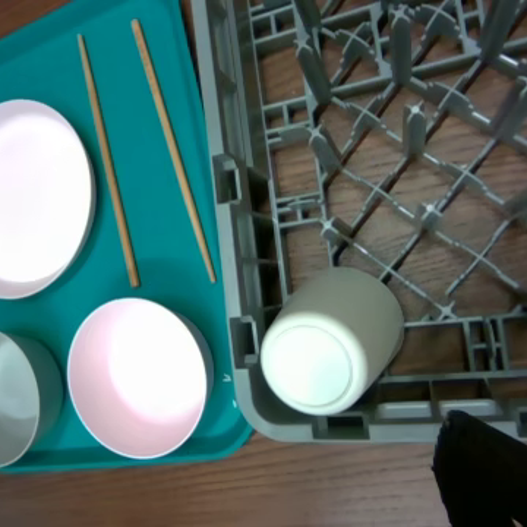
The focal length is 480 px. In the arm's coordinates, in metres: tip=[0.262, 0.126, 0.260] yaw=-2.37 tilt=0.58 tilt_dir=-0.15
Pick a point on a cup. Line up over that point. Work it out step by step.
Cup: pixel (328, 344)
Where the gripper would land: (319, 339)
Error right in the picture ≈ 0.004 m
Error up in the picture ≈ -0.003 m
Picture right, in the arm's axes = (cos(yaw), sin(yaw)) = (cos(-2.37), sin(-2.37)) = (-0.717, -0.697)
Picture up, in the arm's axes = (-sin(yaw), cos(yaw)) = (0.697, -0.717)
Move = error right * picture right + error up * picture up = 0.004 * (-0.717, -0.697) + (-0.003) * (0.697, -0.717) = (-0.005, -0.001) m
New position = tip + move = (0.262, 0.126) + (-0.005, -0.001) = (0.257, 0.125) m
Length of the move = sqrt((-0.005)^2 + (-0.001)^2) = 0.005 m
Lined up before moving (within 0.02 m)? 0.005 < 0.02, so yes
